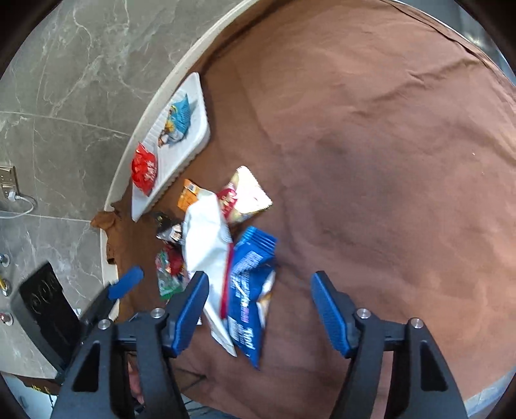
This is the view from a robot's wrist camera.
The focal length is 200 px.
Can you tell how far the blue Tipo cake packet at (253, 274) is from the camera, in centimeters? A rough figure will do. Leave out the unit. 16
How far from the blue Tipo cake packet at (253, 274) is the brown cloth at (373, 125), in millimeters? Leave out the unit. 160
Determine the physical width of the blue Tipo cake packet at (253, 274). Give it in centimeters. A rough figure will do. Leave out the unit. 4
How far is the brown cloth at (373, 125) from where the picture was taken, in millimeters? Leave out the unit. 127
